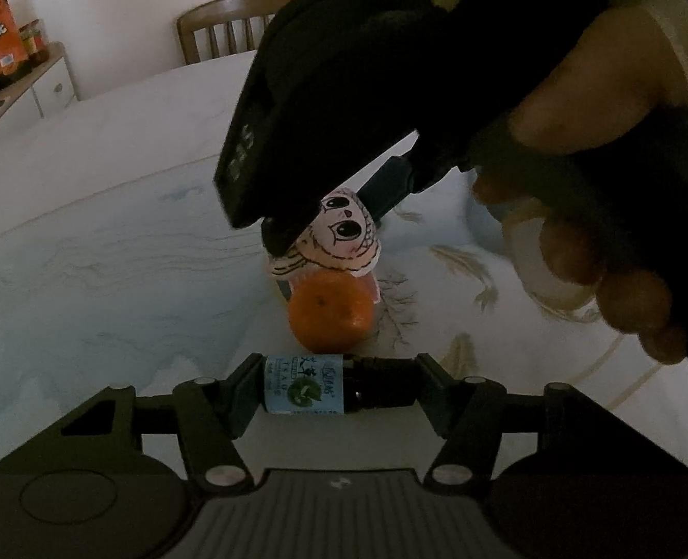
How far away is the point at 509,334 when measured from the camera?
0.181 m

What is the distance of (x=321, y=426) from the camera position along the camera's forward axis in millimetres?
155

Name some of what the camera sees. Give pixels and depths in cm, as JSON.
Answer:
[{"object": "orange tangerine", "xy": [329, 309], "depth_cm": 15.9}, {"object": "small dark bottle", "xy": [313, 384], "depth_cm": 13.3}, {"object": "pink cartoon-face doll", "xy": [343, 239], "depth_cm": 17.8}]

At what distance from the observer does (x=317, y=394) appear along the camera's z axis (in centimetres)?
13.2

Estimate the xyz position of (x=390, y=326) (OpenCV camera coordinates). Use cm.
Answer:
(2.3, 2.3, 18.7)

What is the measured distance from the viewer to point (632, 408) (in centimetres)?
14.8

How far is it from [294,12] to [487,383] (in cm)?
10.2

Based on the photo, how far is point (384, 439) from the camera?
15.1 cm

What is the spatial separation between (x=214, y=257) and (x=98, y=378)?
0.325 ft

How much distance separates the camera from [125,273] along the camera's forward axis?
21.5 cm

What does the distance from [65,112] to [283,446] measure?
573 millimetres

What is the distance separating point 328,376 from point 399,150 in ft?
0.699

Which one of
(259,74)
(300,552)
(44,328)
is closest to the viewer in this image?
(300,552)

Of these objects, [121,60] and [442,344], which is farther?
[121,60]

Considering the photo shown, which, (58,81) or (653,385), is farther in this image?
(58,81)

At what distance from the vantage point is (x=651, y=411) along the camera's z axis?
0.144 metres

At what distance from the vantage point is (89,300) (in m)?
0.201

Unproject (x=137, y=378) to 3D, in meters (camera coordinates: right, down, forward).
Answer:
(-0.102, 0.050, 0.168)
